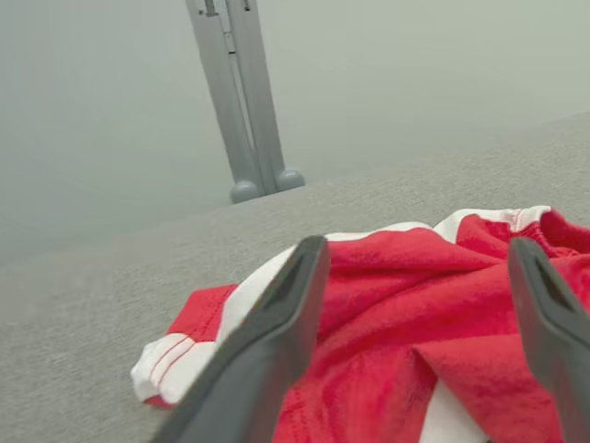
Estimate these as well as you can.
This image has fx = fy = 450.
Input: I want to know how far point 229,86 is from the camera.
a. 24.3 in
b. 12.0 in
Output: a
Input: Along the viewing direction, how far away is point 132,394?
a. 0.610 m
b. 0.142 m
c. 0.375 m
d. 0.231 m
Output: d
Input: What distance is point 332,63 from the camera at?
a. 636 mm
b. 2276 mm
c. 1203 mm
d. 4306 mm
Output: a
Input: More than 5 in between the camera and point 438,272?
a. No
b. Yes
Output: b
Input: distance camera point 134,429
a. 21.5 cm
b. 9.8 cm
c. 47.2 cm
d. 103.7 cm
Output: a
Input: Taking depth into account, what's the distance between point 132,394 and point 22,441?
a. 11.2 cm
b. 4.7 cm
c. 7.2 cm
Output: b
